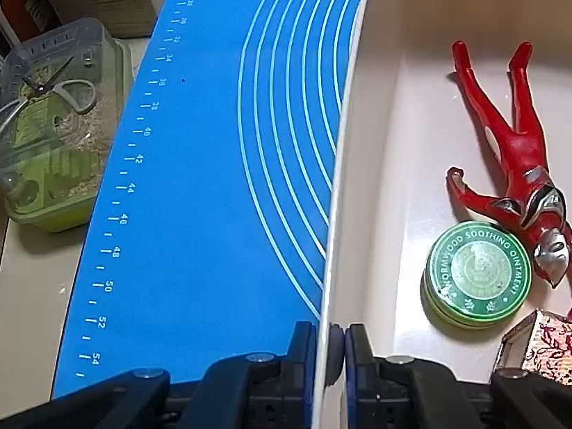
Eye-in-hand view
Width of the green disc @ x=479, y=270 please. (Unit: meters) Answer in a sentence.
The real width of the green disc @ x=479, y=270 is roughly 0.047 m.
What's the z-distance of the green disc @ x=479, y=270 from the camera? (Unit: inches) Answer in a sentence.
The distance between the lens and the green disc @ x=479, y=270 is 8.7 in.
